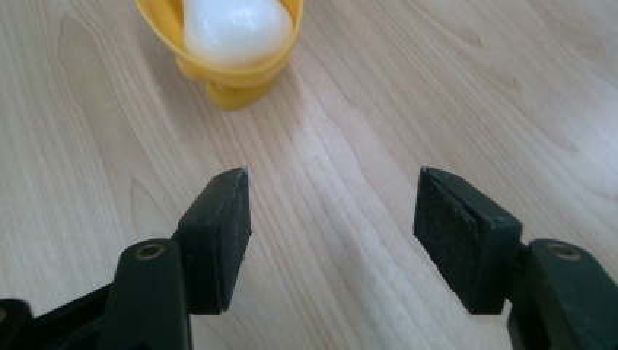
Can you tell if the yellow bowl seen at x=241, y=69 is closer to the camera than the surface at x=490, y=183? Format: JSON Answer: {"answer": true}
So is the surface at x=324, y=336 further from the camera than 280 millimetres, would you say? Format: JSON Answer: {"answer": false}
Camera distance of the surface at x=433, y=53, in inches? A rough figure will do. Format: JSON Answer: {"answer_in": 8}
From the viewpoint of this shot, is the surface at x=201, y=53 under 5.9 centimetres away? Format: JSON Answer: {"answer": false}
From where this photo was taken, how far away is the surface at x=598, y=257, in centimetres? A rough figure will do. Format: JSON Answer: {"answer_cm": 16}
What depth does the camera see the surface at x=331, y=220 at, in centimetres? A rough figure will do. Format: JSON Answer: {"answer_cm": 16}
